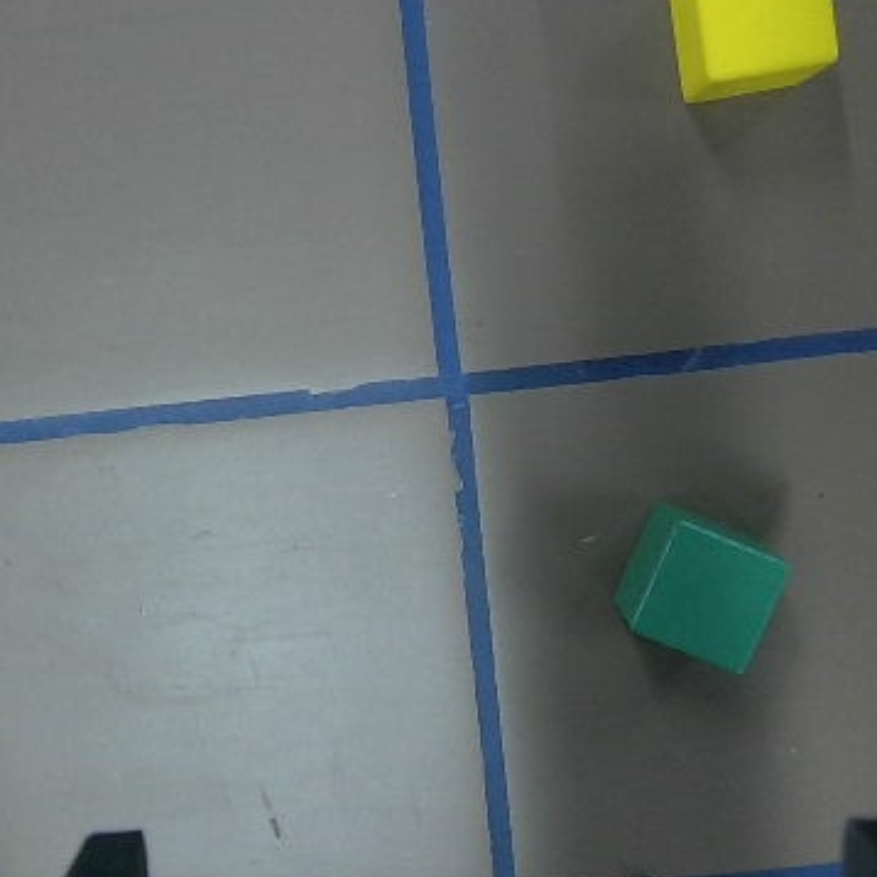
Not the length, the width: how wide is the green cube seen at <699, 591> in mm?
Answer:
58 millimeters wide.
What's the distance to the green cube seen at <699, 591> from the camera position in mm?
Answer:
About 451 millimeters.
